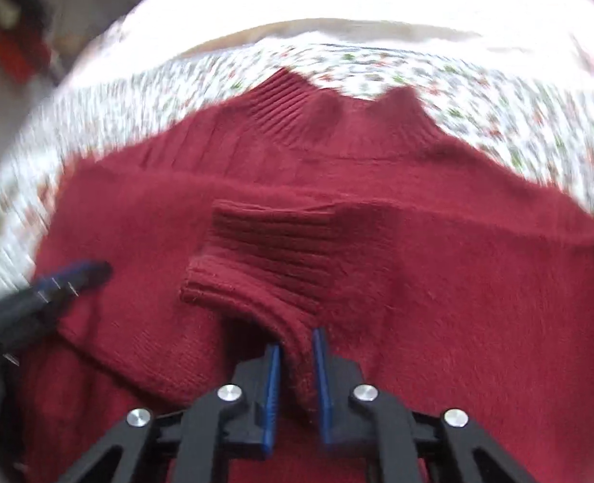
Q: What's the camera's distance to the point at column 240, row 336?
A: roughly 0.144m
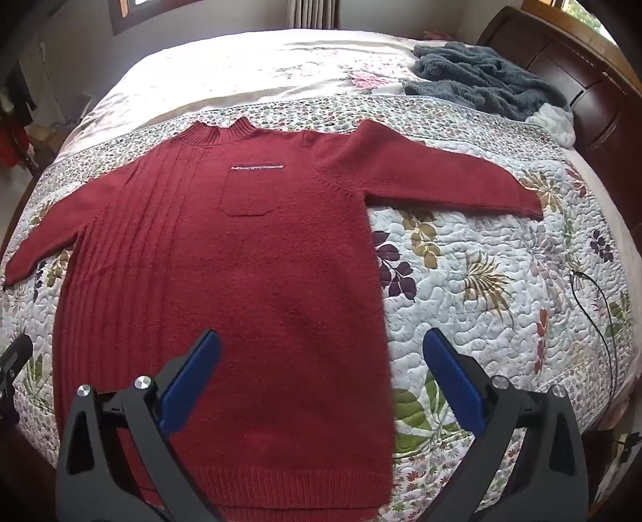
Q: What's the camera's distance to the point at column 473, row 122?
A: roughly 0.442m
